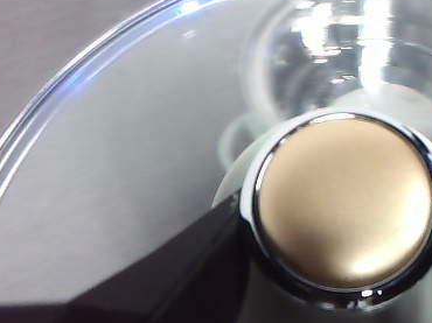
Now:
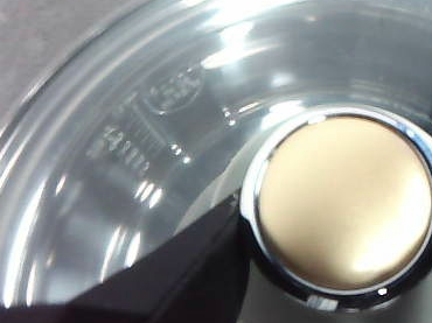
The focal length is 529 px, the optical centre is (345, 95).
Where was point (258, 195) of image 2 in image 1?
moved
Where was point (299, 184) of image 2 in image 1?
moved
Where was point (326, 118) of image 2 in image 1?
moved
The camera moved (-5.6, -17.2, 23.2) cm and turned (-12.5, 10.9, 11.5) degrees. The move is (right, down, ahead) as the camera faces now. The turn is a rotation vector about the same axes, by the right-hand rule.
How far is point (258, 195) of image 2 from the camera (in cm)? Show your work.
In image 1: it moved, so can't triangulate
Estimated depth ≈ 10.8 cm
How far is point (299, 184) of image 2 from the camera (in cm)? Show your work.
In image 1: it moved, so can't triangulate
Estimated depth ≈ 10.8 cm
